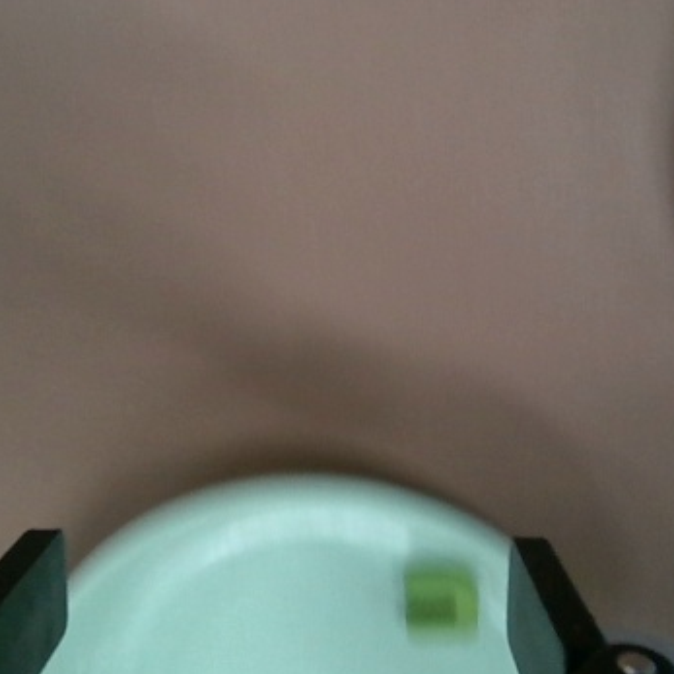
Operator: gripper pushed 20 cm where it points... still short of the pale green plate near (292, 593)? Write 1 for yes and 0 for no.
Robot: 0
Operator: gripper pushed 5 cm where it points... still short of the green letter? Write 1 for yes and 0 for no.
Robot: 1
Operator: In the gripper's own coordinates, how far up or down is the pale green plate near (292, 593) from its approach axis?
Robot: 4.6 cm down
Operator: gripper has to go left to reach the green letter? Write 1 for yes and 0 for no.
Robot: 0
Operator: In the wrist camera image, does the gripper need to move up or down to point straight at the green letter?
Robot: down
